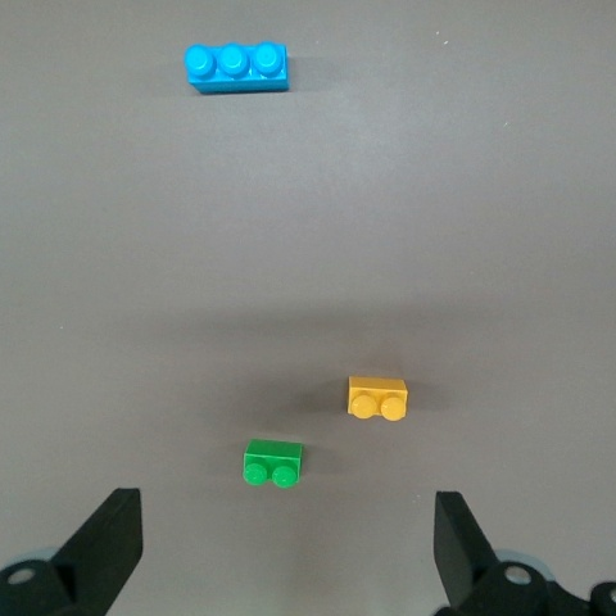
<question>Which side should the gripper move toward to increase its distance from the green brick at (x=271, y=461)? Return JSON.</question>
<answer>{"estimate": "right"}</answer>
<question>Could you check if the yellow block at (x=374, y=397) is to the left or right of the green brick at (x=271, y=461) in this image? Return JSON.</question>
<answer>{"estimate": "right"}</answer>
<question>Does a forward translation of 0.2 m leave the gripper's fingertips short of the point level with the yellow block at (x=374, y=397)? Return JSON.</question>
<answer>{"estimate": true}</answer>
